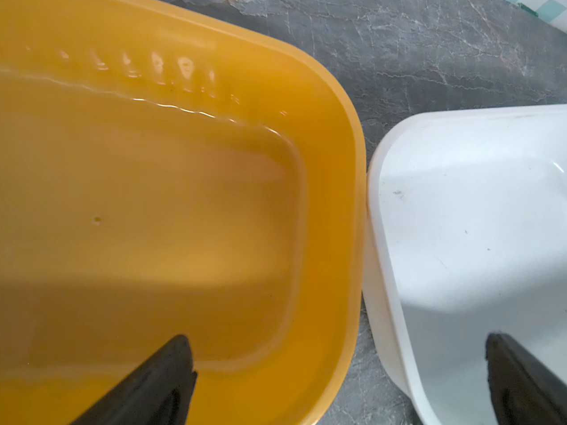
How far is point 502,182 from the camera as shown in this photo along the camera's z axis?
0.23 meters

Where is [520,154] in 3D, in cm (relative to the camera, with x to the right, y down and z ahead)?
(21.5, -4.9, 23.5)

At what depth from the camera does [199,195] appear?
184 millimetres

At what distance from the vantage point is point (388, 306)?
0.420 ft

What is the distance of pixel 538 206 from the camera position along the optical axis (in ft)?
0.77

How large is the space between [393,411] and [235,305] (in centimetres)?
12.0

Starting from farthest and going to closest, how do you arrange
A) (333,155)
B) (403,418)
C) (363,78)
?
(363,78)
(403,418)
(333,155)

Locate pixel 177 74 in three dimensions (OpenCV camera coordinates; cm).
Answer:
(-5.4, -6.8, 16.2)

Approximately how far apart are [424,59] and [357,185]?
17.5 cm

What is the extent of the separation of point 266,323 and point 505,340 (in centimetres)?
12.9

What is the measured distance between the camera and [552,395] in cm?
5.5

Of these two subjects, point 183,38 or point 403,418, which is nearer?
point 183,38

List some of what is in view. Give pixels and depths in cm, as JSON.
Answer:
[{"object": "yellow box", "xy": [90, 203], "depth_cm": 17.4}]

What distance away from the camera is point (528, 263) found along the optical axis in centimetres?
22.4

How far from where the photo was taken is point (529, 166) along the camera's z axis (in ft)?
0.78

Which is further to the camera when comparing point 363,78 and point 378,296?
point 363,78

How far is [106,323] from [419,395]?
0.493 ft

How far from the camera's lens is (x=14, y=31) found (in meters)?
0.15
